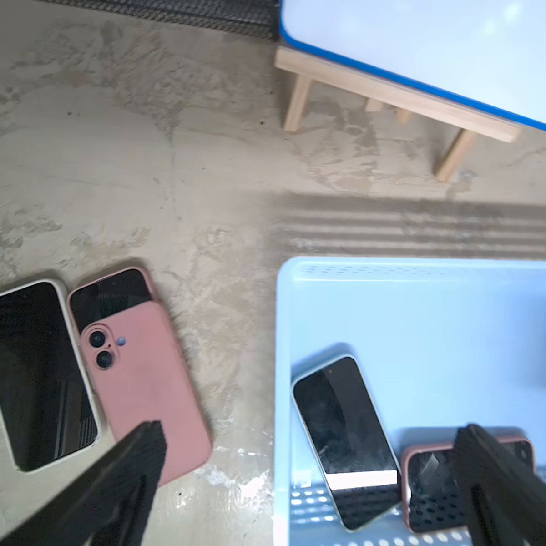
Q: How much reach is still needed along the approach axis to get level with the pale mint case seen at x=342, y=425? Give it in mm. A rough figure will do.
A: Approximately 136 mm
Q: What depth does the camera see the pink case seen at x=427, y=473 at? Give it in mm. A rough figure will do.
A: Approximately 302 mm
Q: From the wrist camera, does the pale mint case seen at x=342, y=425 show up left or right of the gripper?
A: Right
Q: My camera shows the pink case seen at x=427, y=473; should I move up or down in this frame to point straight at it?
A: Down
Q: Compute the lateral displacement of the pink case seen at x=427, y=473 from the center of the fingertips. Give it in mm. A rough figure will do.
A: 115 mm to the right
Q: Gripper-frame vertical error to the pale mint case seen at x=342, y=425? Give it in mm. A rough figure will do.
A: 175 mm down
